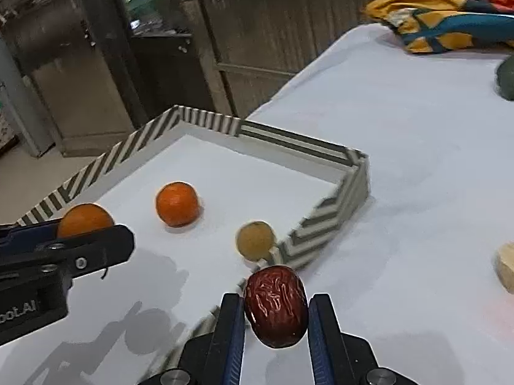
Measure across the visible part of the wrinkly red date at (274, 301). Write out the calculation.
Actual size ≈ 2.7 cm
Edge pixels: (268, 267), (284, 347)
Size in pixels = √((284 − 268)² + (347 − 267)²) = 82 px
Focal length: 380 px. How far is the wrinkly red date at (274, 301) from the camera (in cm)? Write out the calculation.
Depth = focal length × actual size ÷ size in pixels = 380 × 2.7 ÷ 82 = 12.5 cm
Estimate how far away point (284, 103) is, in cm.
41.0
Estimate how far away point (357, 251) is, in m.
0.239
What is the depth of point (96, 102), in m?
1.919
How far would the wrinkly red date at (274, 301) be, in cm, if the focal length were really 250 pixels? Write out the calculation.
Depth = focal length × actual size ÷ size in pixels = 250 × 2.7 ÷ 82 = 8.2 cm
